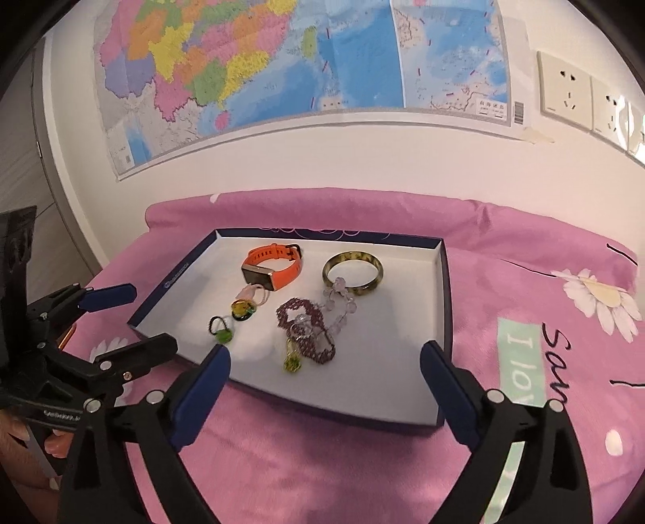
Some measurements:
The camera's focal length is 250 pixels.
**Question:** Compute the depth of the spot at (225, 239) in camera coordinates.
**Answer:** 33.0cm

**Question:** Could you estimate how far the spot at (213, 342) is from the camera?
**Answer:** 21.2cm

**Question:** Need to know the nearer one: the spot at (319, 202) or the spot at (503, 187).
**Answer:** the spot at (503, 187)

